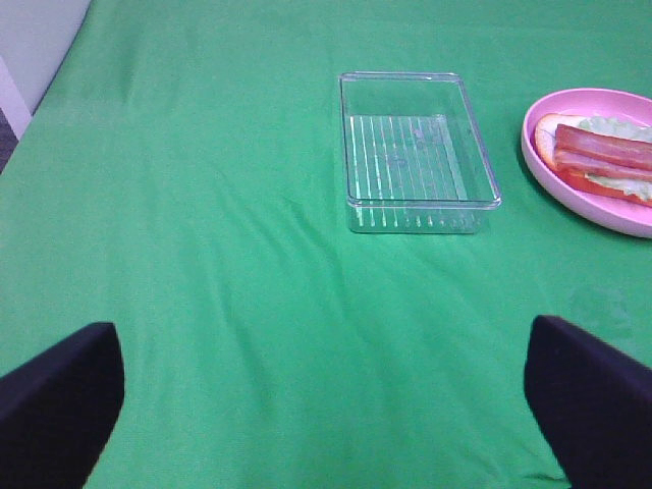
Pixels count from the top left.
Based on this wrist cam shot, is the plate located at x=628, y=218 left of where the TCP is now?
No
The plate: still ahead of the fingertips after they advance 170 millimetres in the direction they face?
Yes
